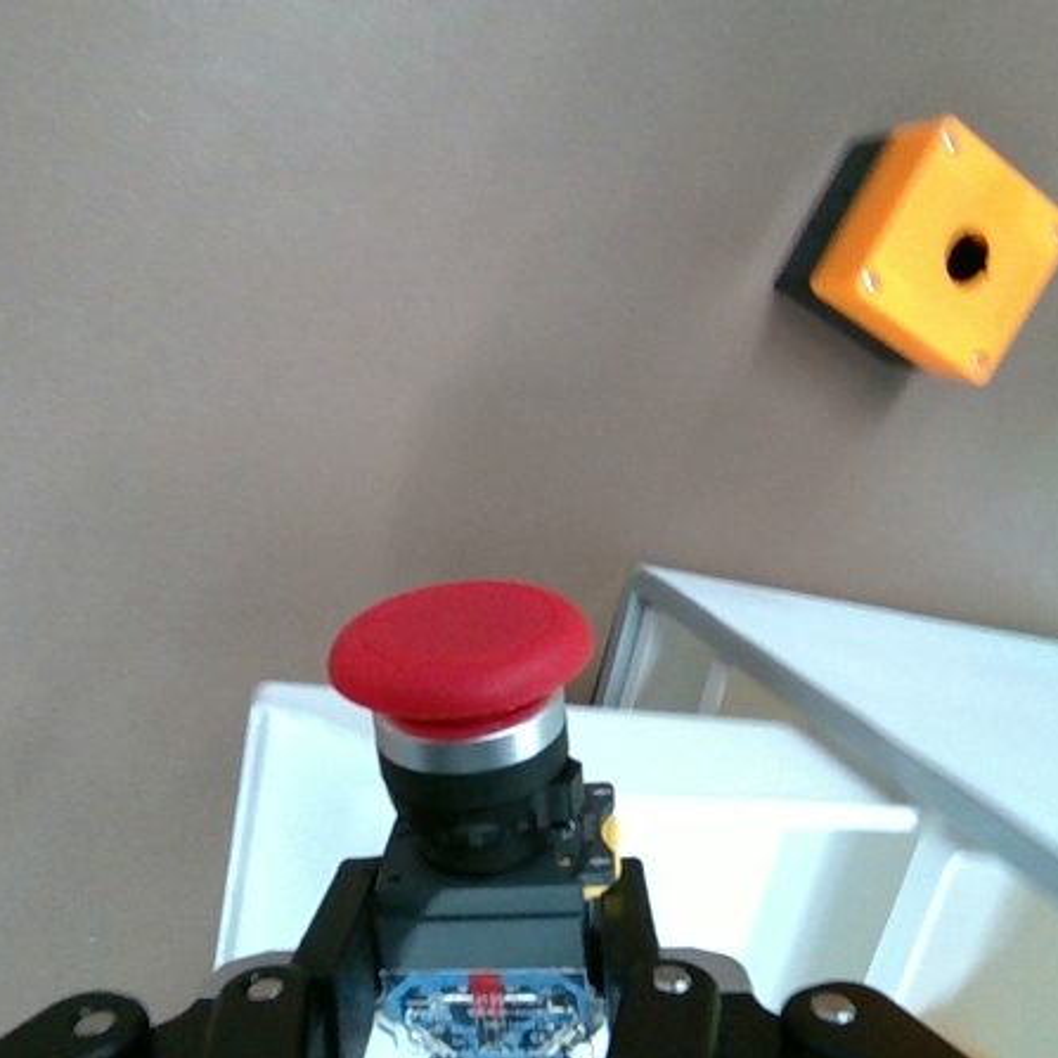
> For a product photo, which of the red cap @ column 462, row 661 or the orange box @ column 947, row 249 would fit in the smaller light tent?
The red cap.
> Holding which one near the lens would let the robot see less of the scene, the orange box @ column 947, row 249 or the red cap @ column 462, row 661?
The orange box.
